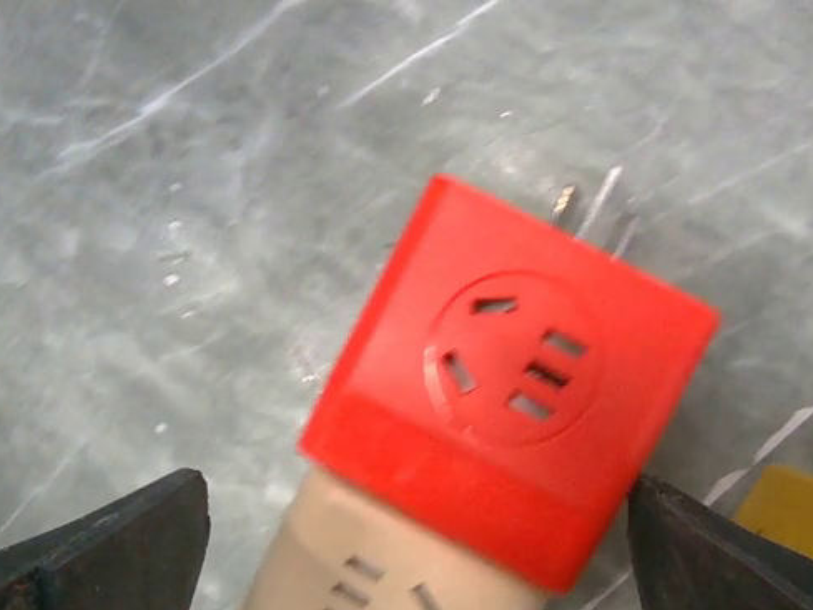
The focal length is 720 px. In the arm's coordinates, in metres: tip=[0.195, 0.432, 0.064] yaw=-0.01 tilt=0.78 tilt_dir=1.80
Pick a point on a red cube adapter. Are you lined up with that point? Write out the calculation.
Red cube adapter: at (524, 353)
Where the gripper would land, going straight down: (414, 486)
Offset right in the image ≈ 0.024 m
Offset up in the image ≈ 0.028 m
Image right, in the arm's axes = (cos(yaw), sin(yaw)) = (cos(-0.01), sin(-0.01)) = (1.000, -0.010)
Image up, in the arm's axes = (-sin(yaw), cos(yaw)) = (0.010, 1.000)
Move = offset right × image right + offset up × image up = 0.024 × (1.000, -0.010) + 0.028 × (0.010, 1.000) = (0.024, 0.028) m
New position = tip + move = (0.195, 0.432) + (0.024, 0.028) = (0.219, 0.460) m
Length of the move = √(0.024² + 0.028²) = 0.037 m
Lined up (within 0.02 m)? 0.037 ≥ 0.02, so no
